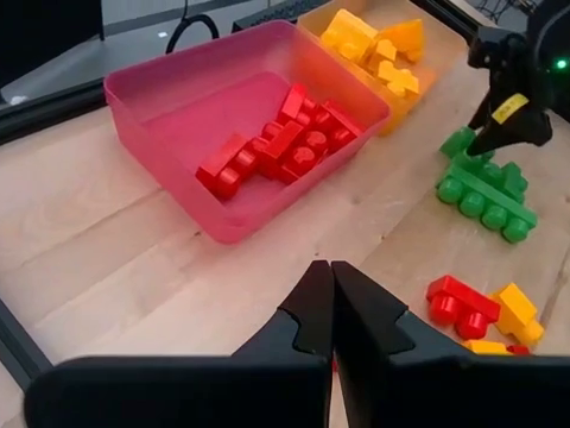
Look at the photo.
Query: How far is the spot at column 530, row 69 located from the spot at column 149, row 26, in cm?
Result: 193.4 centimetres
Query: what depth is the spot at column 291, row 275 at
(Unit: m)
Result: 0.370 metres
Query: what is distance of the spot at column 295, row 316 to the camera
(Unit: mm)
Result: 72 millimetres
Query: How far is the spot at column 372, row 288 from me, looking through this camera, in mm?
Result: 85 millimetres
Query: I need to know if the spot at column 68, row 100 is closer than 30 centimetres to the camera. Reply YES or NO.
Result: NO
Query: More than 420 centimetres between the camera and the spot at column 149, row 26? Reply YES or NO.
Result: NO
